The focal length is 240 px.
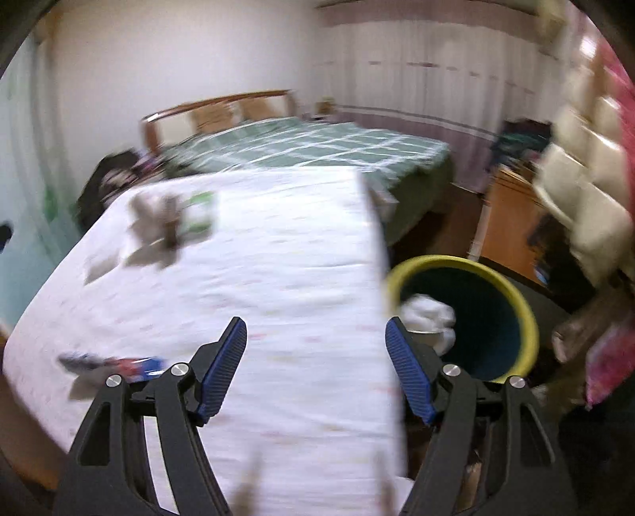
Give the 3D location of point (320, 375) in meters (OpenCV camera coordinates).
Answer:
(0.004, 0.087, 0.170)

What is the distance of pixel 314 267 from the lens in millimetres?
270

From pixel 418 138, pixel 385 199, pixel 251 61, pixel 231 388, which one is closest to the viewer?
pixel 231 388

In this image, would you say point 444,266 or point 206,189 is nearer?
point 444,266

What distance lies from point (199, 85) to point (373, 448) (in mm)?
2906

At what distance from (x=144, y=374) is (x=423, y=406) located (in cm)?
20.2

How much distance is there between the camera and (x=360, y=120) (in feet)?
9.493

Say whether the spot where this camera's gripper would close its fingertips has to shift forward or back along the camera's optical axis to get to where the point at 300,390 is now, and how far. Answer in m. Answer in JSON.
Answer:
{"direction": "forward", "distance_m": 0.031}

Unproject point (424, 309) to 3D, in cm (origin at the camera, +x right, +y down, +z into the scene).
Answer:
(16.3, 7.3, 33.2)

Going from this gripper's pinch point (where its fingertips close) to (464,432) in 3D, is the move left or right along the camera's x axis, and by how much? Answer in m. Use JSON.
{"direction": "right", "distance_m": 0.039}

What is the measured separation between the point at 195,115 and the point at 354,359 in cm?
260.9

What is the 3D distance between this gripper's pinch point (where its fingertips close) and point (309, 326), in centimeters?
8.1

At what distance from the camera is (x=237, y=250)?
0.986 feet

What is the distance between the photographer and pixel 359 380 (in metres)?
0.165

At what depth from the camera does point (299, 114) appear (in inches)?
117.06

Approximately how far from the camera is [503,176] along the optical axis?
1176mm

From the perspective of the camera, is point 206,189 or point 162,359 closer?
point 162,359

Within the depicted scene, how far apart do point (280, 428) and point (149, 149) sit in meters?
2.533

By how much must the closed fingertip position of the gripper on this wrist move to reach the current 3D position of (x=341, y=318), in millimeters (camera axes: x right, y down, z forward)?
(22, 16, 83)

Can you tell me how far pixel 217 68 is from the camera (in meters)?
1.889

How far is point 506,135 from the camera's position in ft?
4.657

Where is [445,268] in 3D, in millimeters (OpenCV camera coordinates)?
(210, 13, 352)

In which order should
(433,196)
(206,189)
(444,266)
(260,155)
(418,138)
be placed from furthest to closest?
(418,138), (433,196), (260,155), (206,189), (444,266)

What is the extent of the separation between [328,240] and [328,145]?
1433 millimetres

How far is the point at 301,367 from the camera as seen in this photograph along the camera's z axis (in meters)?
0.176

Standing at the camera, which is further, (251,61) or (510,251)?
(251,61)

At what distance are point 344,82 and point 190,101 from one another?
6.759 feet
